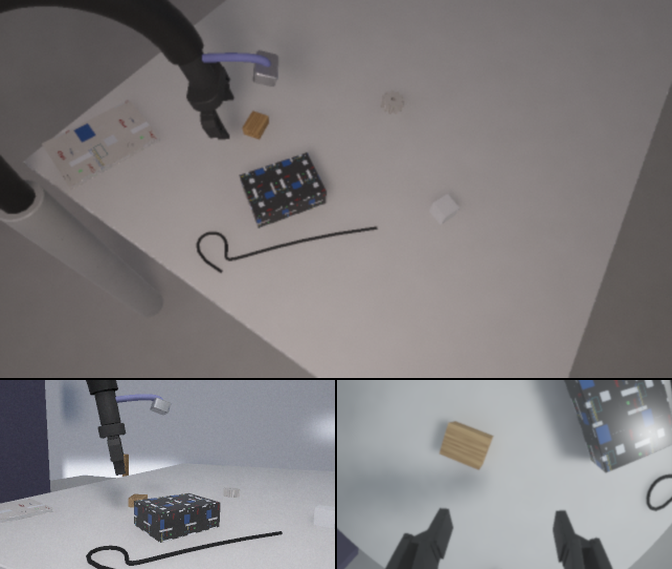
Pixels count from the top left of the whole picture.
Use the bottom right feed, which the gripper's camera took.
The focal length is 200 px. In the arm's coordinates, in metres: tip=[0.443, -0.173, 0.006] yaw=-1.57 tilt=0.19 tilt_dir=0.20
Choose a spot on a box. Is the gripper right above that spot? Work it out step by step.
Box: pixel (616, 392)
Spot straight below the gripper: (509, 478)
Gap right in the picture ≈ 0.103 m
Gap up in the picture ≈ 0.108 m
Picture right, in the arm's axes = (cos(yaw), sin(yaw)) = (cos(-1.57), sin(-1.57)) = (0.001, -1.000)
Picture up, in the arm's axes = (-sin(yaw), cos(yaw)) = (1.000, 0.001)
Move = gap right * picture right + gap up * picture up = 0.103 * (0.001, -1.000) + 0.108 * (1.000, 0.001) = (0.108, -0.103) m
Goal = tip + move = (0.443, -0.173) + (0.108, -0.103) = (0.551, -0.276) m
Distance to move = sqrt(0.108^2 + (-0.103)^2) = 0.149 m
Lined up (within 0.02 m)? 0.149 >= 0.02, so no
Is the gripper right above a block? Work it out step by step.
Block: pixel (465, 444)
Spot straight below the gripper: (509, 478)
Gap right in the picture ≈ -0.048 m
Gap up in the picture ≈ 0.046 m
Picture right, in the arm's axes = (cos(yaw), sin(yaw)) = (cos(-1.57), sin(-1.57)) = (0.001, -1.000)
Picture up, in the arm's axes = (-sin(yaw), cos(yaw)) = (1.000, 0.001)
Move = gap right * picture right + gap up * picture up = -0.048 * (0.001, -1.000) + 0.046 * (1.000, 0.001) = (0.046, 0.048) m
Goal = tip + move = (0.443, -0.173) + (0.046, 0.048) = (0.489, -0.125) m
Distance to move = sqrt(0.046^2 + 0.048^2) = 0.066 m
Lined up (within 0.02 m)? 0.066 >= 0.02, so no
